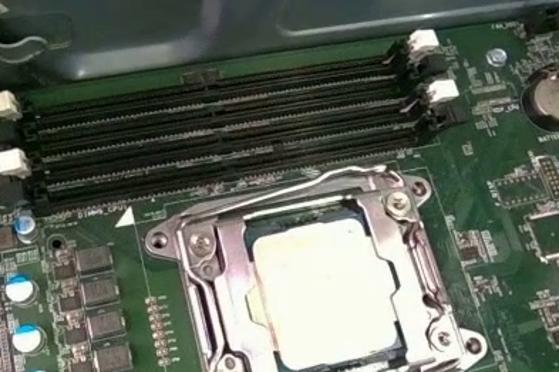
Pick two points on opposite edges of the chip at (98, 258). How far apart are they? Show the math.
Physical size ≈ 1.1 cm
Edges: (76, 262), (111, 257)
Size in the image = √((111 − 76)² + (262 − 257)²) = 35 px
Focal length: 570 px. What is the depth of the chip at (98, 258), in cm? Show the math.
Depth = focal length × physical size ÷ size in the image = 570 × 1.1 ÷ 35 = 17.9 cm
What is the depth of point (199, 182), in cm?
19.1
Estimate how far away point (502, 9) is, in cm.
22.1
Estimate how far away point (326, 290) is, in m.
0.178
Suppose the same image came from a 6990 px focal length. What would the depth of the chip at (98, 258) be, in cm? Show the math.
Depth = focal length × physical size ÷ size in the image = 6990 × 1.1 ÷ 35 = 219.7 cm
